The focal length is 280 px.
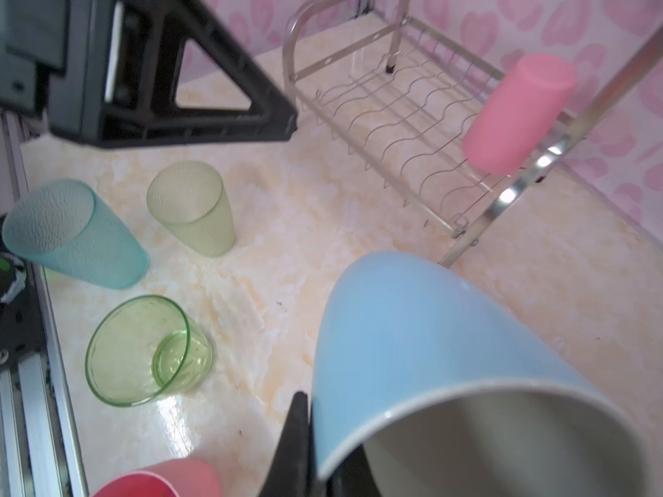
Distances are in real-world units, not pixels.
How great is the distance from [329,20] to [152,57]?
71.7 cm

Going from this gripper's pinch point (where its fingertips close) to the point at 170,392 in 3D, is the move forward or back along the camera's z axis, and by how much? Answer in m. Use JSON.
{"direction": "forward", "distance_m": 0.135}

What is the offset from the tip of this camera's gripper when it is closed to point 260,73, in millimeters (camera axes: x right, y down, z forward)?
(-24, -120, 22)

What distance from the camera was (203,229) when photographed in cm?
28.1

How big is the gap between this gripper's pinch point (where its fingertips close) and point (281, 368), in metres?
0.228

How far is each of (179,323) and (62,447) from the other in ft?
0.509

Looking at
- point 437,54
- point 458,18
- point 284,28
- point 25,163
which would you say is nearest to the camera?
point 25,163

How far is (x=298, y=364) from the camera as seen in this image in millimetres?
307

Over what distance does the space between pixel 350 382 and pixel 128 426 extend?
32.4 cm

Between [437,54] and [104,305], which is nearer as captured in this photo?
[104,305]

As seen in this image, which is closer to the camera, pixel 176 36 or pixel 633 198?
pixel 176 36

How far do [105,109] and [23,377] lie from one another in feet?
1.195

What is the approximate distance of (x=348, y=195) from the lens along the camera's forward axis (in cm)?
40.9

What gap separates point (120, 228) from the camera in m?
0.284

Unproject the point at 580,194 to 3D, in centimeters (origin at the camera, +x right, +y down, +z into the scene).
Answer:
(36.8, -7.6, 43.2)

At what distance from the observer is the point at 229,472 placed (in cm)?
26.2

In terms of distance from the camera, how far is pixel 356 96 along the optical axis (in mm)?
501

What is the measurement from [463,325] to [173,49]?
0.135 metres

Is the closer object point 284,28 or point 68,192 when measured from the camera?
point 68,192

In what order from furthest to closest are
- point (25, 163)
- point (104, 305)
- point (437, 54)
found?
point (437, 54) → point (25, 163) → point (104, 305)

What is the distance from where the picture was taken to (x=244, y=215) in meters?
0.384

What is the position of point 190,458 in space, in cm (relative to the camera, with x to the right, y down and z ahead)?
(-13.9, 19.3, 26.4)

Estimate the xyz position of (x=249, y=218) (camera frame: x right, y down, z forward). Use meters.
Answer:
(-0.115, -0.039, 0.382)

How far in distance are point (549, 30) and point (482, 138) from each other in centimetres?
22.0

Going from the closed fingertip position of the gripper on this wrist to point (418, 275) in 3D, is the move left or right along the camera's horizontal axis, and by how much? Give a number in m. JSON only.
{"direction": "right", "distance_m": 0.037}

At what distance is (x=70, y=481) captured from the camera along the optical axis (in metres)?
0.252

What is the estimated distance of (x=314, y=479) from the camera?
0.062 m
